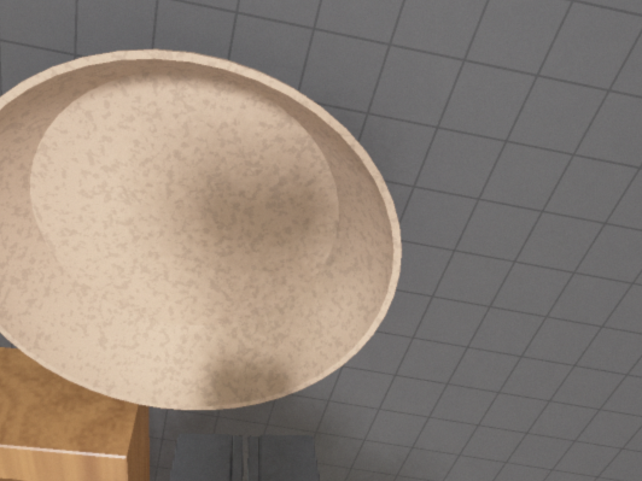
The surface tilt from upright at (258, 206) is 90 degrees.
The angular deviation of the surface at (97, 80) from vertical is 35 degrees.
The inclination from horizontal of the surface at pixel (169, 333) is 55 degrees.
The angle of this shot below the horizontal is 52 degrees.
